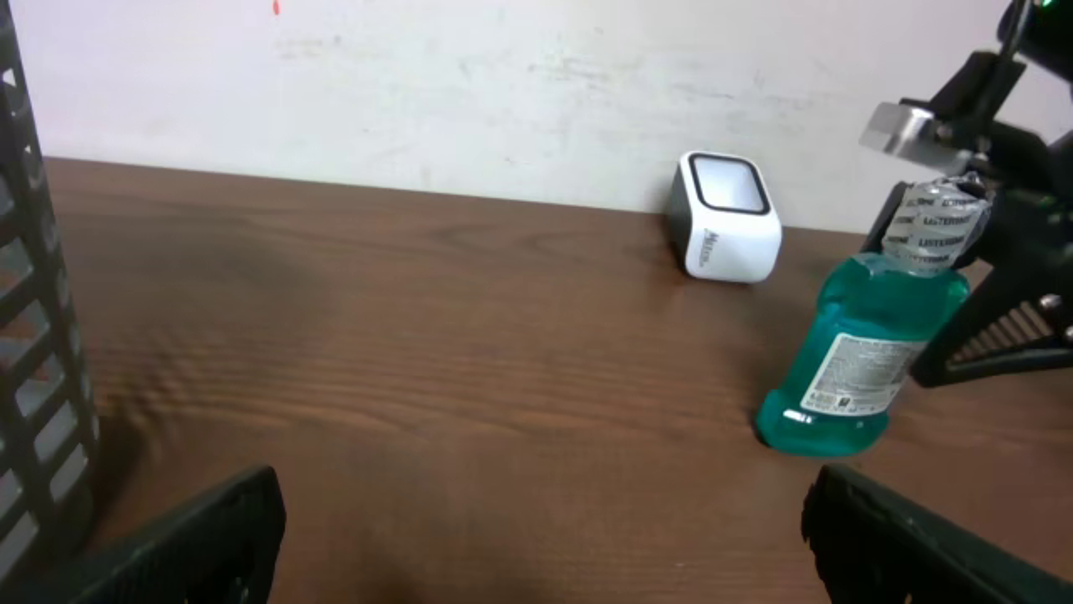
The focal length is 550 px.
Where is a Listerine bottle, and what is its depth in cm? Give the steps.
Location: (892, 294)
Edge pixels: (795, 453), (964, 177)
Size in pixels = √((964 − 795)² + (453 − 177)²) = 324 px
Physical size ≈ 18.0 cm
Distance = focal length × physical size ÷ size in pixels = 550 × 18.0 ÷ 324 = 30.6 cm
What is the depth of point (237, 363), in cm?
34.6
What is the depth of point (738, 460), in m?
0.336
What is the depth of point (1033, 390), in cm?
44.4
